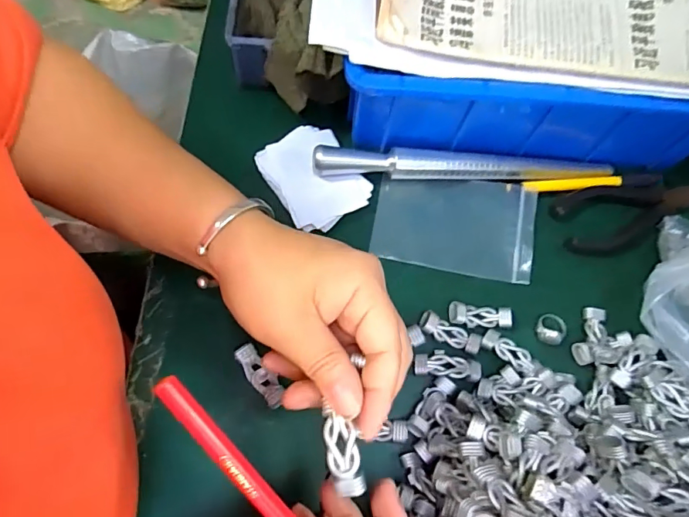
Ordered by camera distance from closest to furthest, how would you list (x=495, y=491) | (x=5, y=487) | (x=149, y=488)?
(x=5, y=487)
(x=495, y=491)
(x=149, y=488)

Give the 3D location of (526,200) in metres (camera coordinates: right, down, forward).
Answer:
(0.141, -0.044, 0.378)

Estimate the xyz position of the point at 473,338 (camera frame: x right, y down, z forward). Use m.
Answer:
(0.090, 0.057, 0.331)

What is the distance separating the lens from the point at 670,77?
12.44 inches

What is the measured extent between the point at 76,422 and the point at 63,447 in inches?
0.44

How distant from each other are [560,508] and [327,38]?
0.965 ft

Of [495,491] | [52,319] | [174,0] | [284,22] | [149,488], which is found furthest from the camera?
[174,0]

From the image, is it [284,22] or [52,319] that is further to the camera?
[284,22]

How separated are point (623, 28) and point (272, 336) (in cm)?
30.2

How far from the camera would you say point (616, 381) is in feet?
1.048

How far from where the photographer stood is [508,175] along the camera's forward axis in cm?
37.9

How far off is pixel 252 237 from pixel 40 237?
9.3 centimetres

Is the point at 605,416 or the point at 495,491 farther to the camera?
the point at 605,416

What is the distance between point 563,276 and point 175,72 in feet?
1.610

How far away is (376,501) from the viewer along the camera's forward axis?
0.218 meters

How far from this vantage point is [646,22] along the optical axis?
1.076 feet

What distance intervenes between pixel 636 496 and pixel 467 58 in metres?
0.271

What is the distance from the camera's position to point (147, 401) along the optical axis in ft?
0.990

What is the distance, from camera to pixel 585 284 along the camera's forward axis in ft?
1.183

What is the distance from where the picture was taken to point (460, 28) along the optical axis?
32.1cm

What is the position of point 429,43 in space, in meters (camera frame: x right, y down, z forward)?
(0.053, -0.136, 0.315)

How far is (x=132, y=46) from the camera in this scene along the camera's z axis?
55.2 centimetres

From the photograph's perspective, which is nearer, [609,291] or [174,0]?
[609,291]
